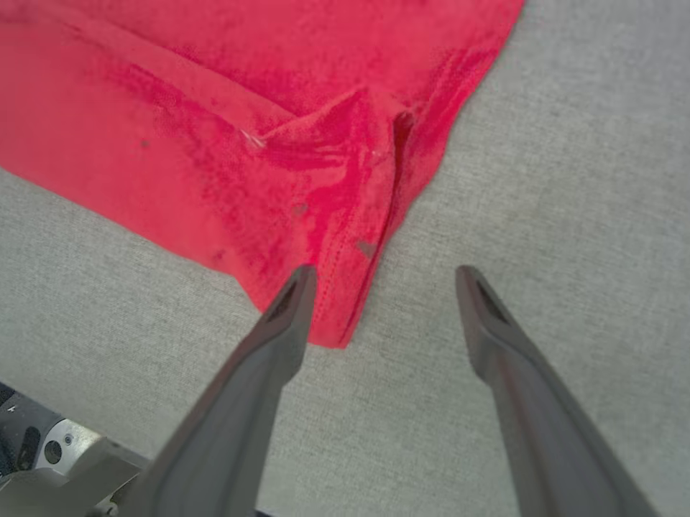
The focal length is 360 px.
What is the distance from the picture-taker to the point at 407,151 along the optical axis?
0.145 metres

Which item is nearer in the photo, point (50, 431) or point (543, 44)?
point (543, 44)

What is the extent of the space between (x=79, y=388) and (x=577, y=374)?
24.9cm

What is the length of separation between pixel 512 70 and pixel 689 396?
0.164 m

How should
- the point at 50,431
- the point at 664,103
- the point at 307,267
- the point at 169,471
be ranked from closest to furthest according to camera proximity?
the point at 169,471 → the point at 307,267 → the point at 664,103 → the point at 50,431

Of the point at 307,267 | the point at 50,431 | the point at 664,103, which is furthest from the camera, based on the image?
the point at 50,431

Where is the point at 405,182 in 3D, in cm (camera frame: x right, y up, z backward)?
(2.5, 3.2, -14.7)

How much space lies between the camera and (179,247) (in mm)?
169

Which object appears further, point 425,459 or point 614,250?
point 425,459

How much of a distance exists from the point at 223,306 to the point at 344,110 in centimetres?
10.4

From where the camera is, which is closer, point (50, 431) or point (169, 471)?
point (169, 471)

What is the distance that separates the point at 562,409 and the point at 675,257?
13.1cm

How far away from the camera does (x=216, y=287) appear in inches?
6.67

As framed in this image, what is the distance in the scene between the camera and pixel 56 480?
0.361 meters

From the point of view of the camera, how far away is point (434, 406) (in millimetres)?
156

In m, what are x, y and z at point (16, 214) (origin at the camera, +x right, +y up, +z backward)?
(-0.169, 0.023, -0.190)

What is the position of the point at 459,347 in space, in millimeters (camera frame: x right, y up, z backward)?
(50, -39, -151)

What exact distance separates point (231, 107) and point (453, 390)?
15.8 centimetres

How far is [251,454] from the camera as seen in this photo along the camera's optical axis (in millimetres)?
66

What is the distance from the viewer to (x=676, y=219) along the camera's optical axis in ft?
0.442

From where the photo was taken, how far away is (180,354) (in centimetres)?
17.7

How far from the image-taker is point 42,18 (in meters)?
0.176

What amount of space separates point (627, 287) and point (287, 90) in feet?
0.561
